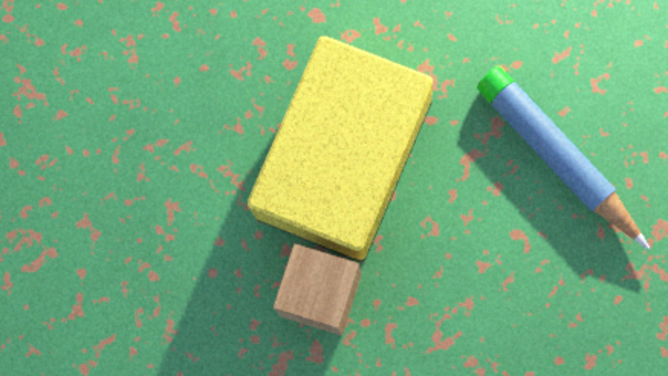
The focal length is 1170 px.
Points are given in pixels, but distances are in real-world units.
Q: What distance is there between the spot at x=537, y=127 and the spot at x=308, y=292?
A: 0.166m
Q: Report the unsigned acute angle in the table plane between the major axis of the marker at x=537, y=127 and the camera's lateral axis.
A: 49°
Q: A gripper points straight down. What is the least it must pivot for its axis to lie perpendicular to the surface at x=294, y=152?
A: 0°
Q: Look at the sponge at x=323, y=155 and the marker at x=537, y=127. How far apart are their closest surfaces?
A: 0.027m
